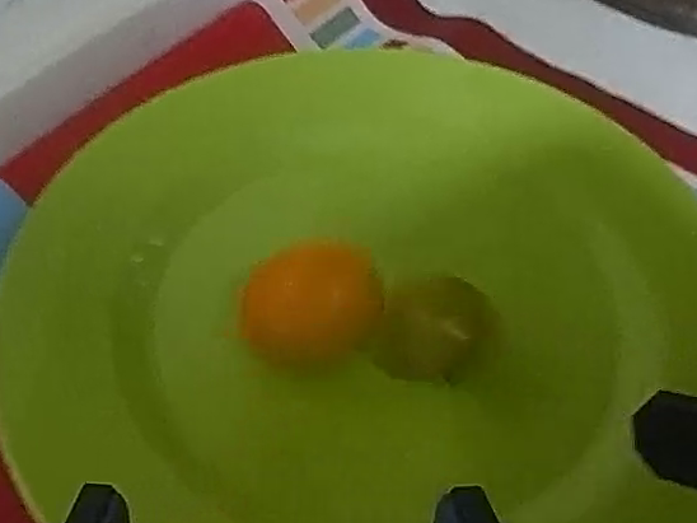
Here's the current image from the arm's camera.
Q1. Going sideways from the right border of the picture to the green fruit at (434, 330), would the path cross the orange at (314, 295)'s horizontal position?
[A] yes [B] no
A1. B

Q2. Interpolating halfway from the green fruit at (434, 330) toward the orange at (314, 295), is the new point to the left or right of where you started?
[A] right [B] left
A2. B

